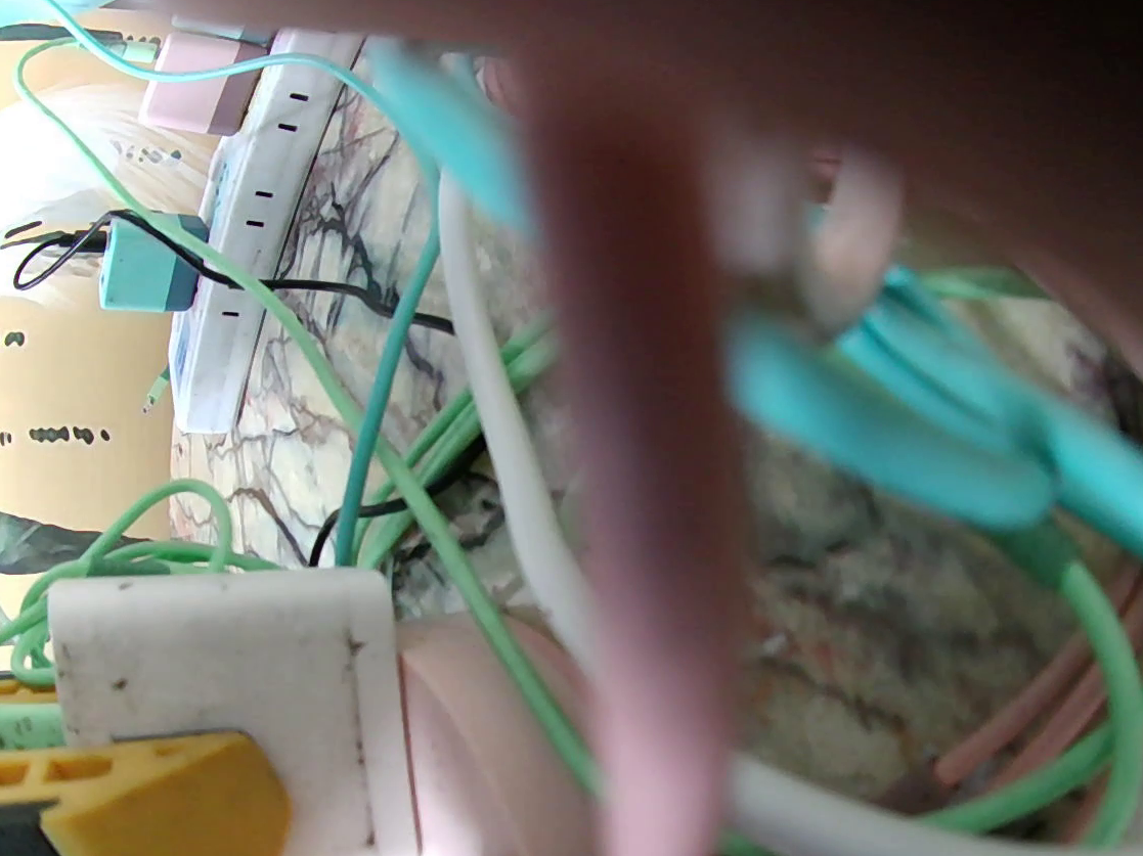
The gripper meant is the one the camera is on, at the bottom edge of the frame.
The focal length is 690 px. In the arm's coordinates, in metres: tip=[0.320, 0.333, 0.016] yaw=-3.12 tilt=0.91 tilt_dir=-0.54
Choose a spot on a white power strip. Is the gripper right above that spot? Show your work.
White power strip: at (260, 167)
Going straight down, the gripper lands at: (595, 848)
Offset right in the picture ~ -0.180 m
Offset up in the picture ~ 0.174 m
Picture right, in the arm's axes = (cos(yaw), sin(yaw)) = (cos(-3.12), sin(-3.12)) = (-1.000, -0.022)
Picture up, in the arm's axes = (-sin(yaw), cos(yaw)) = (0.022, -1.000)
Move = offset right * picture right + offset up * picture up = -0.180 * (-1.000, -0.022) + 0.174 * (0.022, -1.000) = (0.184, -0.170) m
Target = tip + move = (0.320, 0.333) + (0.184, -0.170) = (0.504, 0.163) m
Distance to move = sqrt(0.184**2 + (-0.170)**2) = 0.251 m
Lined up (within 0.02 m)? 0.251 >= 0.02, so no
